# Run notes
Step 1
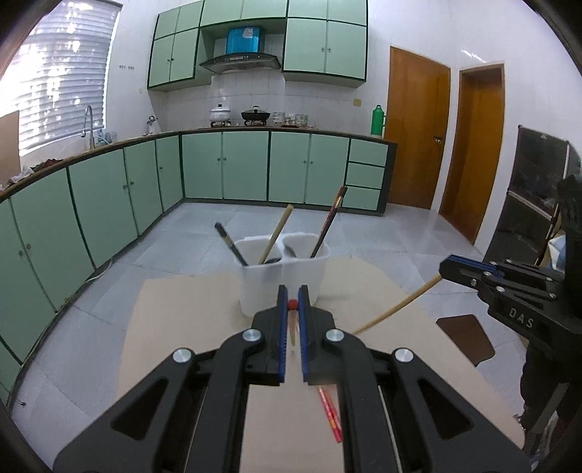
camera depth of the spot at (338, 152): 190 centimeters
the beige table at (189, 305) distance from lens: 37 centimeters
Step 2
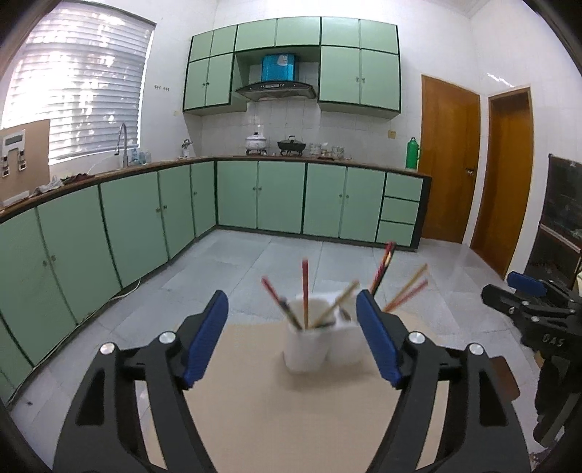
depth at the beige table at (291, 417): 25 centimeters
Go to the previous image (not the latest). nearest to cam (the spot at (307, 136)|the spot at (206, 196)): the spot at (307, 136)
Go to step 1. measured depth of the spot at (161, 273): 117 centimeters
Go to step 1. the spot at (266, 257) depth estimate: 31 centimeters
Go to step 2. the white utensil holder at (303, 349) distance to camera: 29 centimeters
